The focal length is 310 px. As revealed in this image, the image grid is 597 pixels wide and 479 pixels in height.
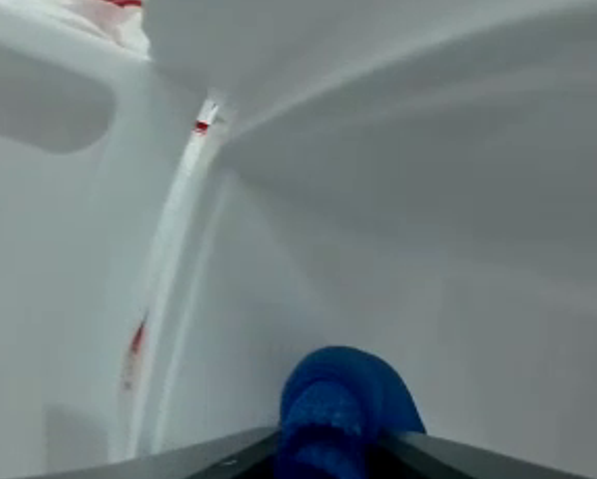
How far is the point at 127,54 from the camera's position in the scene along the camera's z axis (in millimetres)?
119

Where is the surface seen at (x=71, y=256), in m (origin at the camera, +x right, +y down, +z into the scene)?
(-0.104, 0.005, 0.131)

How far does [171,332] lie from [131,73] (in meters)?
0.110

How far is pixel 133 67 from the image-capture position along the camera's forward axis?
122 millimetres

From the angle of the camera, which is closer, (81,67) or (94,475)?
(94,475)

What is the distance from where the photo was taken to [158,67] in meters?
0.126

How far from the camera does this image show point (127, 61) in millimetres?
120

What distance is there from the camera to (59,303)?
0.130 m

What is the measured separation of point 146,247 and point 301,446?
0.102 metres

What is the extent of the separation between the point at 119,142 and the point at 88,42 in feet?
0.146

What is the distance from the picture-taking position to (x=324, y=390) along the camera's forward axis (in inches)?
3.69

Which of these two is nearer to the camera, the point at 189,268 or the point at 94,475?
the point at 94,475

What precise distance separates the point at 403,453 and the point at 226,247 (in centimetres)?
9.6

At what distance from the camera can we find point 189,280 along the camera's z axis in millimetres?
121

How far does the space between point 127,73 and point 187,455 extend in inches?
5.68

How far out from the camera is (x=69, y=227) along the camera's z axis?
0.132 meters

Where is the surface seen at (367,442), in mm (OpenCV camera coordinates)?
(20, 62, 82)

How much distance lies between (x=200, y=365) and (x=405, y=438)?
0.086m

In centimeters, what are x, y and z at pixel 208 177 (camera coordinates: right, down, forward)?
(-3.5, -2.4, 12.0)

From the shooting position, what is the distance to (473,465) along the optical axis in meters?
0.061
